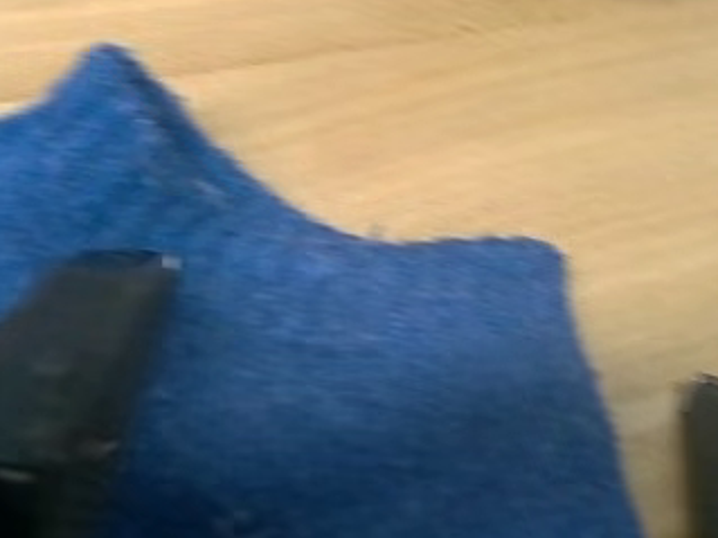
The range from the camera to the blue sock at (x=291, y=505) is 92 mm.
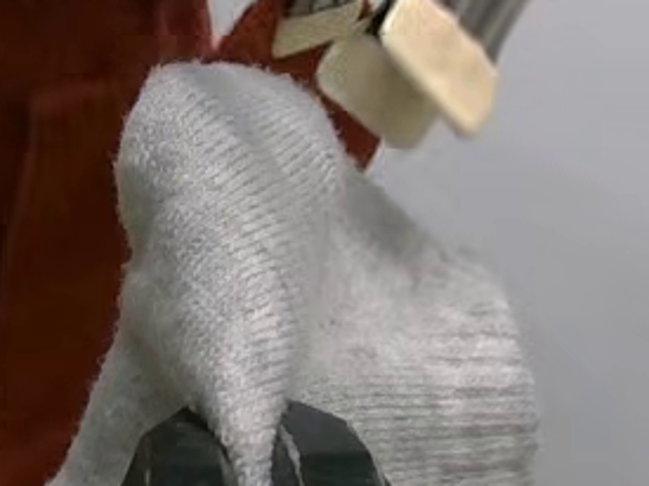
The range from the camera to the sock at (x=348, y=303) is 121 mm.
